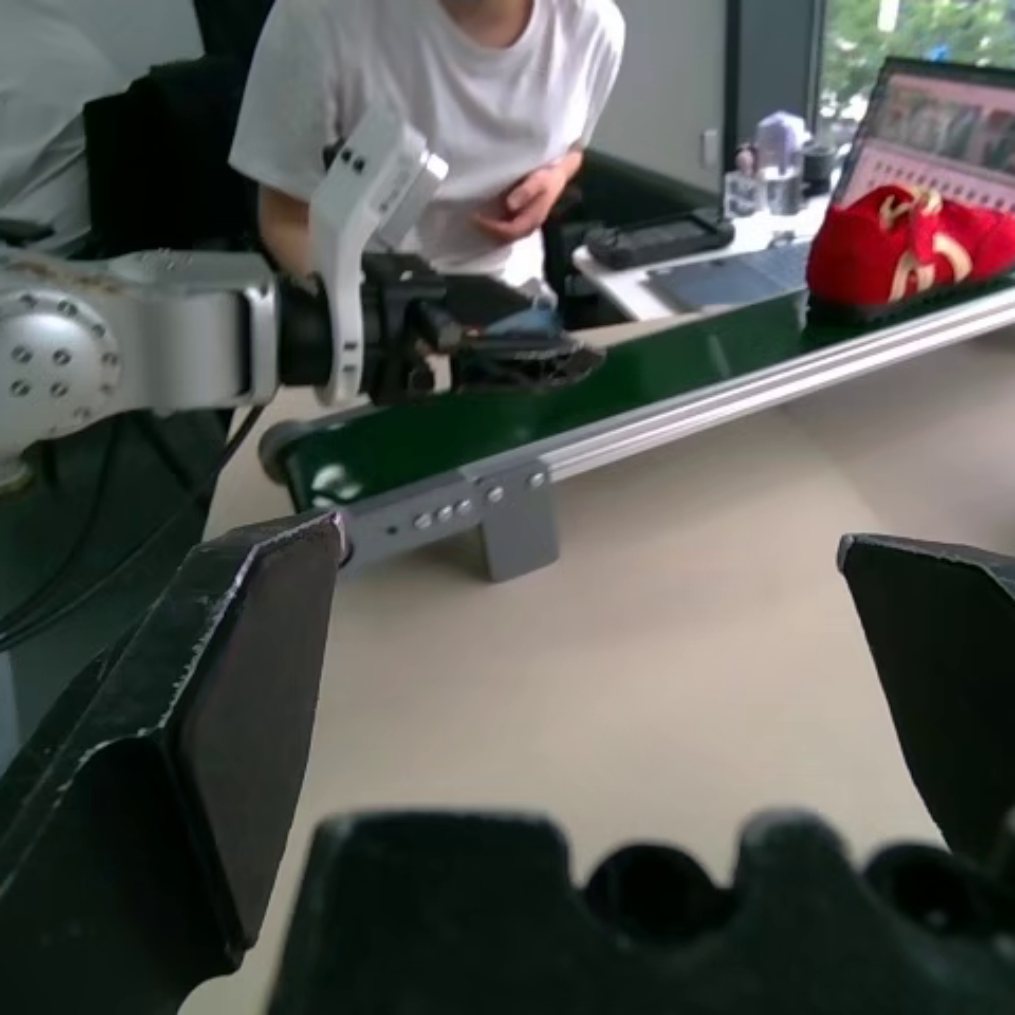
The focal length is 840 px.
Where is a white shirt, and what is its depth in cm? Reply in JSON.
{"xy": [497, 115], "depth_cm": 89.0}
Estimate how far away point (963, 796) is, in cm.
7.9
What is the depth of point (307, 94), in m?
0.84
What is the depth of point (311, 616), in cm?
9.1
